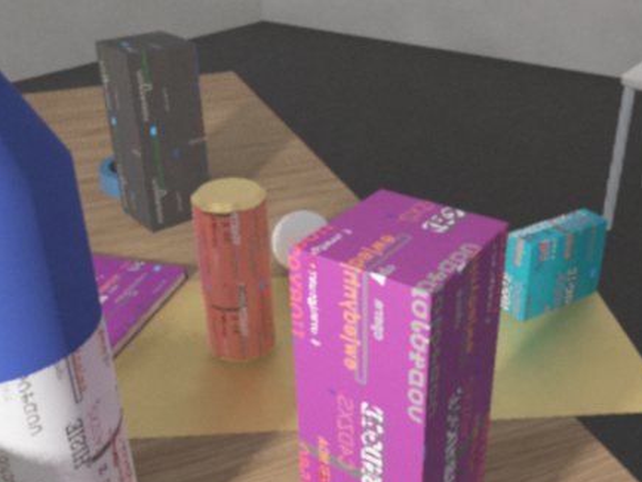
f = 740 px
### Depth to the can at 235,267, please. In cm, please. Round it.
53

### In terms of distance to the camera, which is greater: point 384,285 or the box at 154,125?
box at 154,125

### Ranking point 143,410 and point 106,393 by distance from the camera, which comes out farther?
point 143,410

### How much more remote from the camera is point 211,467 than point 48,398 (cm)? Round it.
15

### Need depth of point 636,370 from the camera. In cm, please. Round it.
55

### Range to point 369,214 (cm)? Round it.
33

